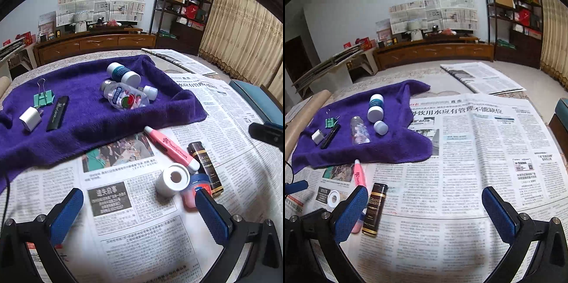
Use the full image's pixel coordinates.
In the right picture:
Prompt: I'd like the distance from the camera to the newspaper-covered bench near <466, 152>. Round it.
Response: About 21 centimeters.

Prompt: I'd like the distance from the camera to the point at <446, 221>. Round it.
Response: About 15 centimeters.

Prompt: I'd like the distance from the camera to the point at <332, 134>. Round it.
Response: About 27 centimeters.

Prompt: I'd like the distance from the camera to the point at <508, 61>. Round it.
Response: About 164 centimeters.

